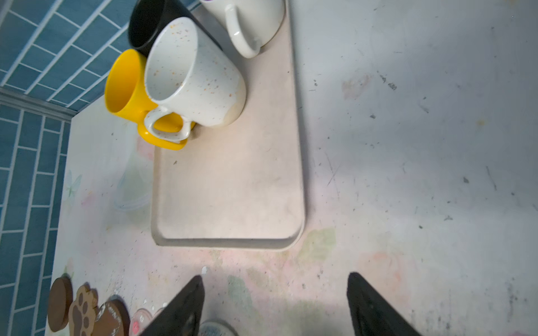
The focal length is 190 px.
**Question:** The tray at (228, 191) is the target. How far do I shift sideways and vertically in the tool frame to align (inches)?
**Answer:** Aligning the claw with the tray at (228, 191) in the tool frame takes 2.3 inches to the left and 1.9 inches down.

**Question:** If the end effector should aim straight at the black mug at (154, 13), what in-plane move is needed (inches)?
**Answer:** Along its own axes, the gripper should go toward the black mug at (154, 13) by 6.2 inches to the left and 6.1 inches up.

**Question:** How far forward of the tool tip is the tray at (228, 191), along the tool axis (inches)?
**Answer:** The axial distance from the jaws to the tray is 6.4 inches.

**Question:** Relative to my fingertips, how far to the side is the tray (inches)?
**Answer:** The side-to-side move that centers the gripper on the tray is 2.3 inches to the left.

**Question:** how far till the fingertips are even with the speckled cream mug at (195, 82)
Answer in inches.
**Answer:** Ignoring sideways offset, the speckled cream mug at (195, 82) is ahead of the fingertips along the tool axis by 5.9 inches.

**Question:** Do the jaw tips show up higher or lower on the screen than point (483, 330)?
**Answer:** The jaw tips are higher in the shot.

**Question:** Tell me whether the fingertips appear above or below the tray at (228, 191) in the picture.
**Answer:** In the picture, the fingertips are below the tray at (228, 191).

